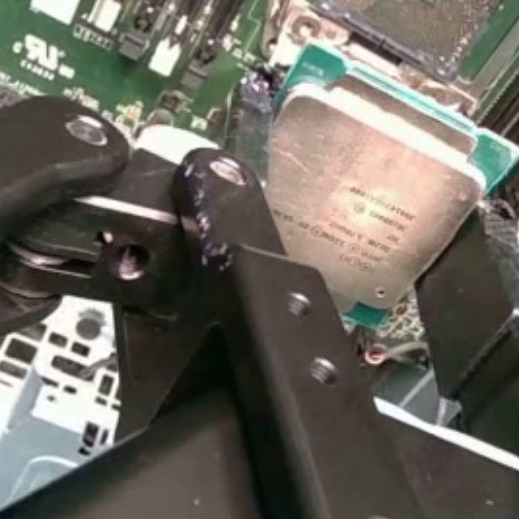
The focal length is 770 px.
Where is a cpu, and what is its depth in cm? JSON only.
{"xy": [374, 197], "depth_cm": 14.6}
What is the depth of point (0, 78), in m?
0.254
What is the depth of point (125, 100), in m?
0.258
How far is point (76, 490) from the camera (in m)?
0.063
